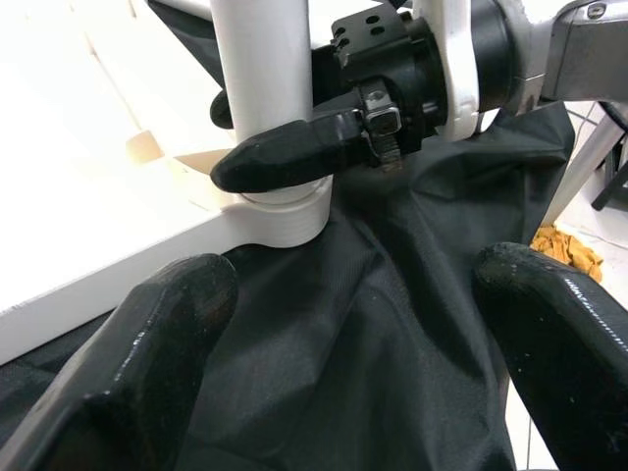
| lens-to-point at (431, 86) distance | 0.148 m |
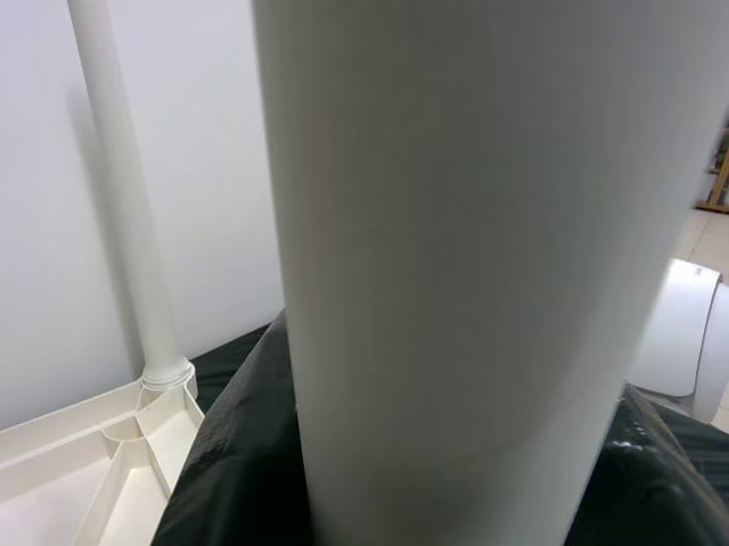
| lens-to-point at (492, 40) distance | 0.041 m |
